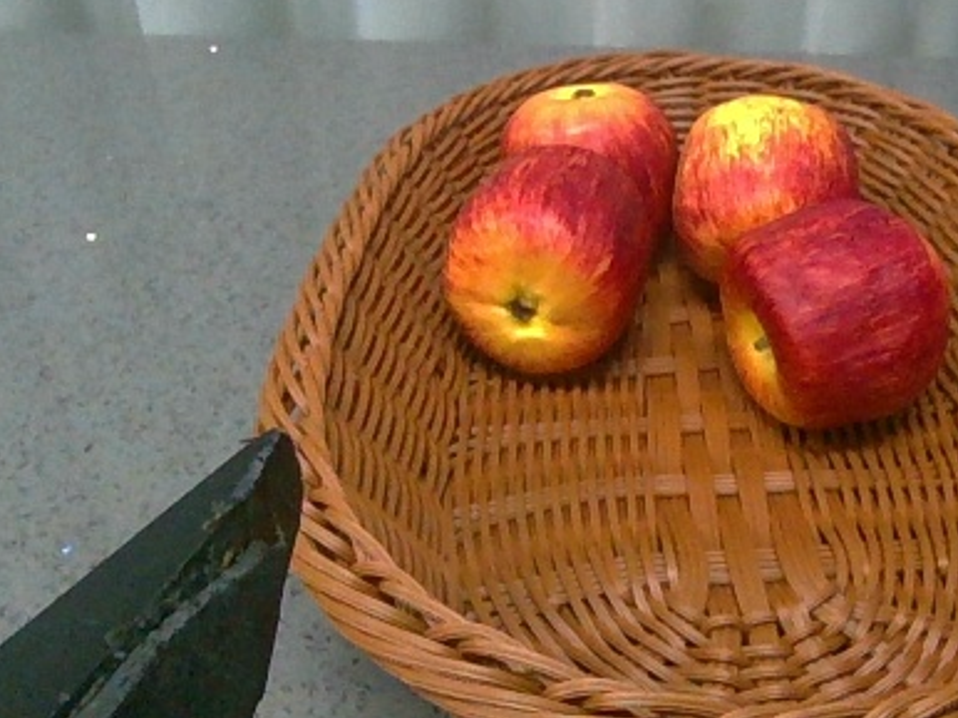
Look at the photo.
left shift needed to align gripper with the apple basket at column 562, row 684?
Yes.
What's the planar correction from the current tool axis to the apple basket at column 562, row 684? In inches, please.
Left: 0.7 inches / down: 3.3 inches.
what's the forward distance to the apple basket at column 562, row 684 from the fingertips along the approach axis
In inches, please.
Roughly 1.3 inches.
